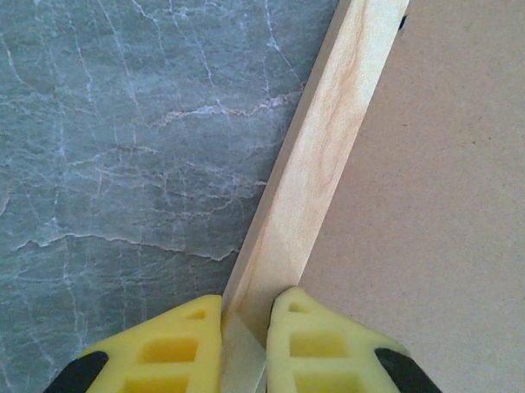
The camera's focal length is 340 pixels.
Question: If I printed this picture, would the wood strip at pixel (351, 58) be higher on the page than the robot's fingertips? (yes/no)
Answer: yes

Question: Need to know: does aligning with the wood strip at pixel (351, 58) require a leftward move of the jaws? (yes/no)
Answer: no

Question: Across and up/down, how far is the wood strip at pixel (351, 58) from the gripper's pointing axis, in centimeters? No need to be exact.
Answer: right by 3 centimeters; up by 6 centimeters

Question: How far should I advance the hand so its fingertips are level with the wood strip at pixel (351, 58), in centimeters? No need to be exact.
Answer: ~3 centimeters

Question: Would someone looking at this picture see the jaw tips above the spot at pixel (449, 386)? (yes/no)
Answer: yes

